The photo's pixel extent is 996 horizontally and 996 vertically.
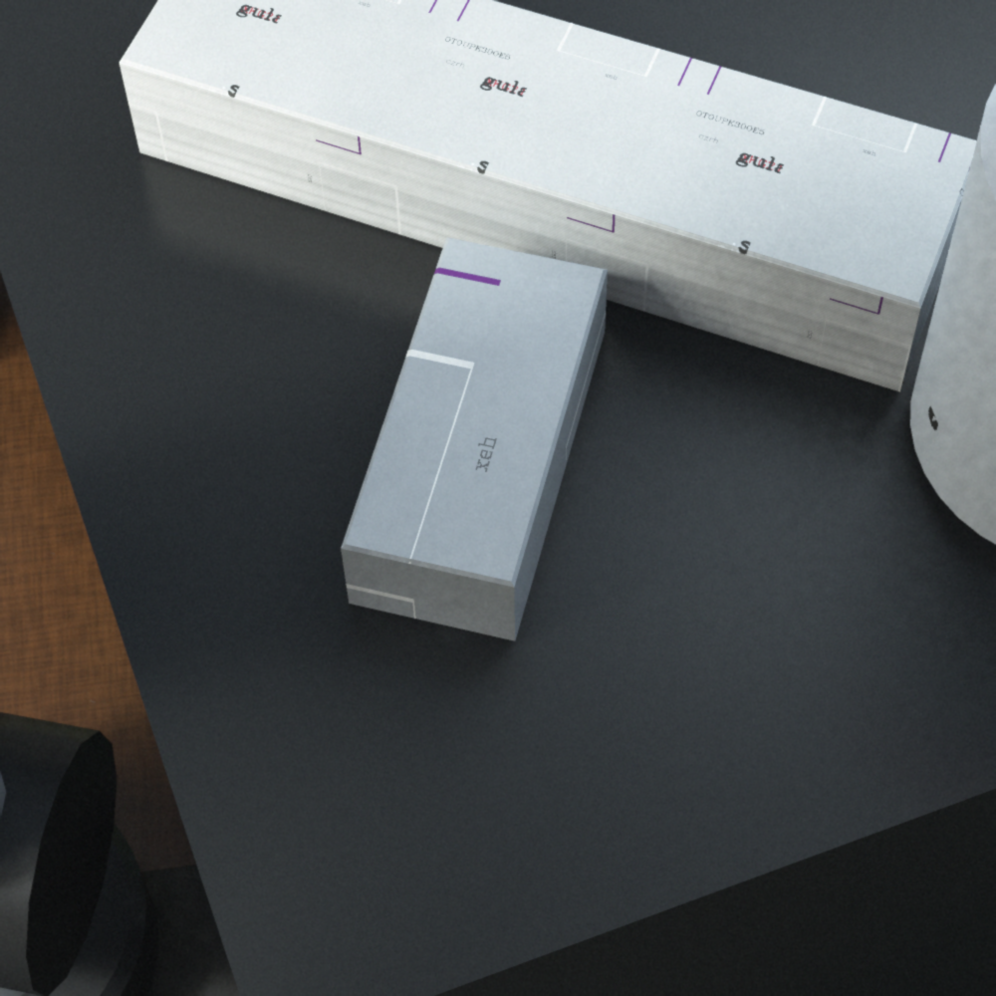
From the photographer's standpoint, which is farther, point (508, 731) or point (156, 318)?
point (156, 318)

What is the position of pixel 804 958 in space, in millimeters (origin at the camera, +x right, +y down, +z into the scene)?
(70, 105, 528)

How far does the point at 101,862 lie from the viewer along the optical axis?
2.189 feet

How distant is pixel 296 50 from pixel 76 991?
302 mm

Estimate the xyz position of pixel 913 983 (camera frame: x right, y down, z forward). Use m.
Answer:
(0.105, 0.122, 0.582)

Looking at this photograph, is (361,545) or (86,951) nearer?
(361,545)

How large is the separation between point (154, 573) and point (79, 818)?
15.4 centimetres

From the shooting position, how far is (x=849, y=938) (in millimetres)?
528

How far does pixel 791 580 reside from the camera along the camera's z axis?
0.503 metres

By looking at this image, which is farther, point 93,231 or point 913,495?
point 93,231

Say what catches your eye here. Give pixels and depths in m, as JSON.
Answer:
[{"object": "box", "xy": [476, 439], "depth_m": 0.492}]

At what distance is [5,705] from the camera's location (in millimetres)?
774

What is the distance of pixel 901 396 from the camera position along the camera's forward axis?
20.72 inches

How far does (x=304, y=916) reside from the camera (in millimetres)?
465

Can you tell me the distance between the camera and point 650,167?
0.518 m

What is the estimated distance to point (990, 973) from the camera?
60.2cm

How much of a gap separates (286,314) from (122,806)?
26.8cm

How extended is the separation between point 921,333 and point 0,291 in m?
0.434
